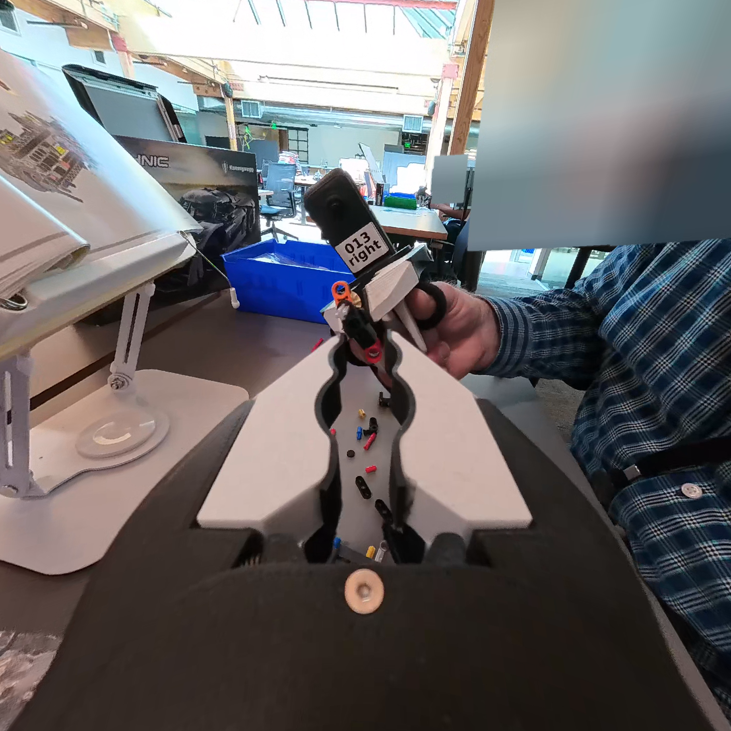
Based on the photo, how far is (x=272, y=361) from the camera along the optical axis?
0.464 m

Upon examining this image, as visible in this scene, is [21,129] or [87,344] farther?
[87,344]

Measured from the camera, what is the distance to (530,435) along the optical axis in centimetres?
37.1

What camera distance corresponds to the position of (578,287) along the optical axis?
0.407m

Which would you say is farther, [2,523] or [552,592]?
[2,523]

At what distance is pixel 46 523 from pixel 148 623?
0.942 feet

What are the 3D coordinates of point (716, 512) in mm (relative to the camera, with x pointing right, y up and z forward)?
(232, -98, 210)

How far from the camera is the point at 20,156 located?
222 mm

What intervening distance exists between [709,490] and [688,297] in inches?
5.63

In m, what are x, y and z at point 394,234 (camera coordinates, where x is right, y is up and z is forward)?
(0.156, 0.714, 1.755)

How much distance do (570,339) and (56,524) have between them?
0.477m

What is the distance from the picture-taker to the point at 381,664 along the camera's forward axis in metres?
0.042

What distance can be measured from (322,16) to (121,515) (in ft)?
23.632

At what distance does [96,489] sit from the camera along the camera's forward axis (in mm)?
260

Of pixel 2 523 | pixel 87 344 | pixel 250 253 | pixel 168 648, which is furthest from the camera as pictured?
pixel 250 253

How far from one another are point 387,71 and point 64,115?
21.172 feet

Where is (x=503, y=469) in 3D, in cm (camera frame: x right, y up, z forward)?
(3.1, -2.4, 7.3)

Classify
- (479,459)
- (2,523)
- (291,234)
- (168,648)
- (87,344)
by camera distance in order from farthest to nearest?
(291,234) > (87,344) > (2,523) > (479,459) > (168,648)

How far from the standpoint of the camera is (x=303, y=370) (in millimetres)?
107

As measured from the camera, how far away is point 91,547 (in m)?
0.222

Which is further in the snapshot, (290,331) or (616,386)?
(290,331)

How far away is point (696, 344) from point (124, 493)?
457mm

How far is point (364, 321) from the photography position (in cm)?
14.6
